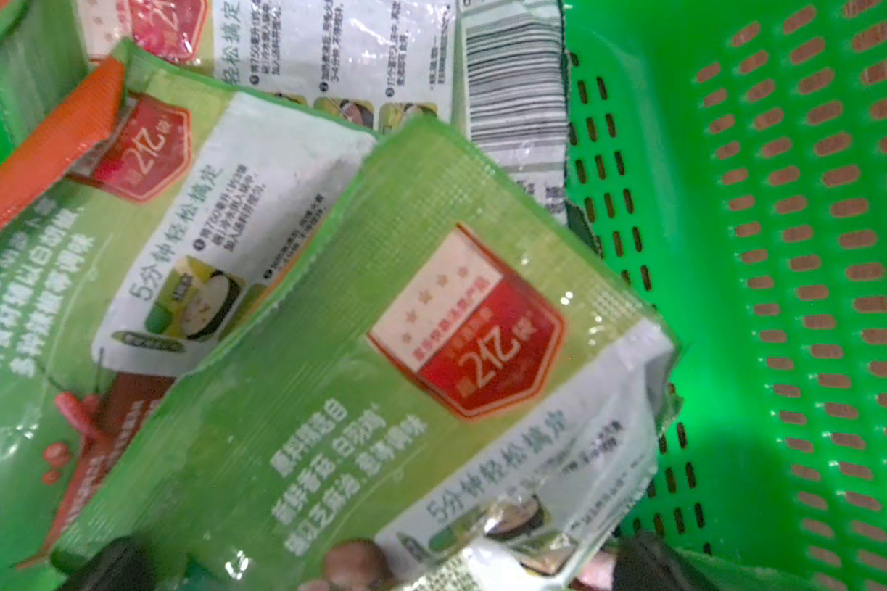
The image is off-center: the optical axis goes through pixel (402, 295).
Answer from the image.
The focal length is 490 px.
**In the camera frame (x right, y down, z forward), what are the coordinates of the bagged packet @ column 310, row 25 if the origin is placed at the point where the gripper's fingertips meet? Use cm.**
(-1.9, -11.0, 2.4)

